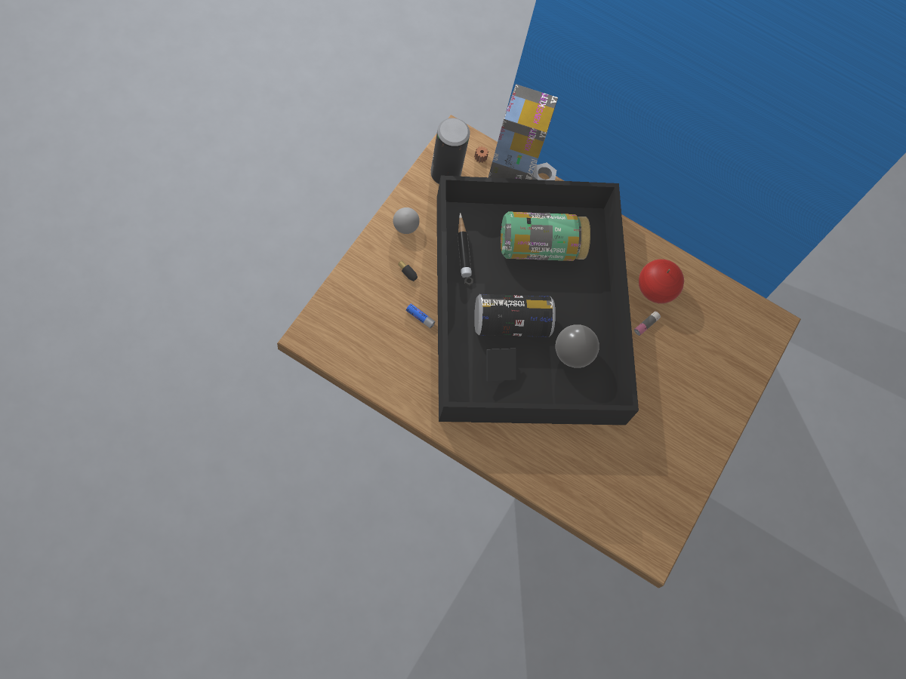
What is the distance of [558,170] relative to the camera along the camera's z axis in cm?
237.8

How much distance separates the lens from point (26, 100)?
246.3cm

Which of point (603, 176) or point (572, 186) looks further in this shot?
point (603, 176)

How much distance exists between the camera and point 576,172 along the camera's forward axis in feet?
7.69

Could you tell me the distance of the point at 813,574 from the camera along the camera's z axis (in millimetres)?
2233

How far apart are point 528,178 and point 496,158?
0.07 metres

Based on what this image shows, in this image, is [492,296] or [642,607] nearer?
[492,296]

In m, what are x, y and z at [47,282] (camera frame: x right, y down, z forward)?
(-0.916, -0.129, 2.295)

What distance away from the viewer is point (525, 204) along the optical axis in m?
1.75

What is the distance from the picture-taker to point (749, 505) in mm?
2276

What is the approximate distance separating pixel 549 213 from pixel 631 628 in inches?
37.13

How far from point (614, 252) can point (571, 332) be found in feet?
0.59

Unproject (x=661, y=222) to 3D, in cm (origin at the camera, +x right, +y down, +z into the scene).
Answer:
(47.7, -26.8, 231.9)

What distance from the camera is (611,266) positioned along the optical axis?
5.581 feet

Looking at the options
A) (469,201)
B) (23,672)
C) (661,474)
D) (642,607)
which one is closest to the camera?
(661,474)

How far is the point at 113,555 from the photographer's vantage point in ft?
6.85

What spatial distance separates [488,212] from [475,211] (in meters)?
0.02
